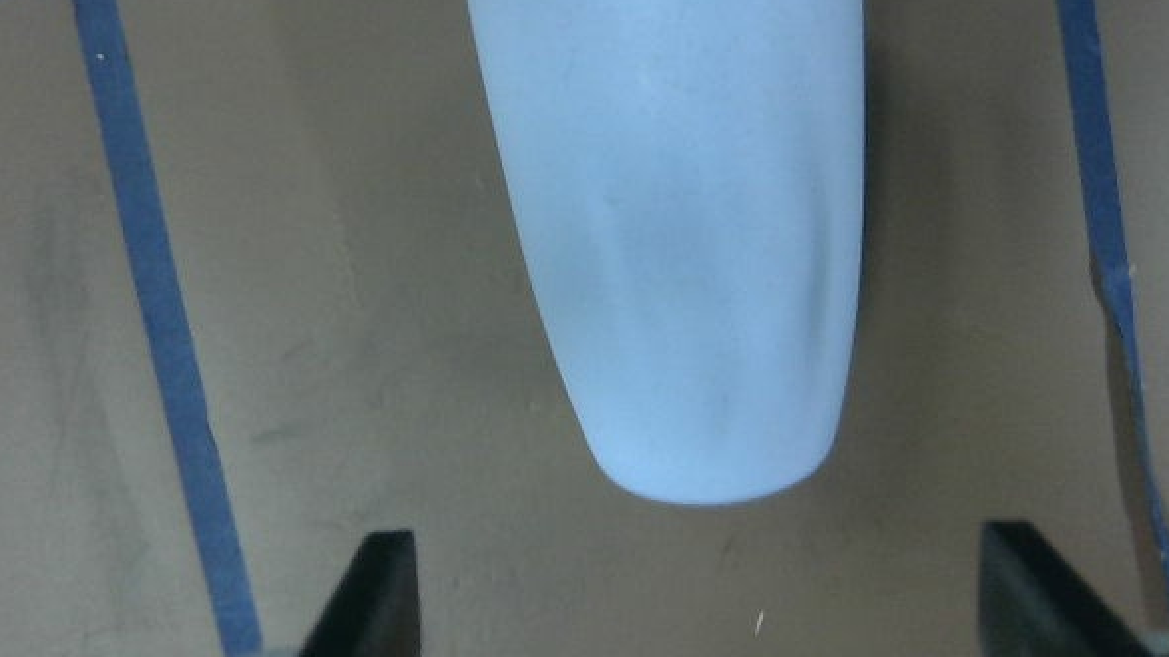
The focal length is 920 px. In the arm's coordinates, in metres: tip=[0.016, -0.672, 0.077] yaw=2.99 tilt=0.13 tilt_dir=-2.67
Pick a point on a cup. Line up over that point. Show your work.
Cup: at (674, 90)
Going straight down, the gripper lands at: (676, 510)
Gap right in the picture ≈ -0.001 m
Gap up in the picture ≈ 0.079 m
Picture right, in the arm's axes = (cos(yaw), sin(yaw)) = (cos(2.99), sin(2.99)) = (-0.989, 0.151)
Picture up, in the arm's axes = (-sin(yaw), cos(yaw)) = (-0.151, -0.989)
Move = gap right · picture right + gap up · picture up = -0.001 · (-0.989, 0.151) + 0.079 · (-0.151, -0.989) = (-0.011, -0.078) m
Target = tip + move = (0.016, -0.672) + (-0.011, -0.078) = (0.005, -0.750) m
Length of the move = √((-0.011)² + (-0.078)²) = 0.079 m
Lined up before the move (within 0.02 m)? 0.079 ≥ 0.02, so no
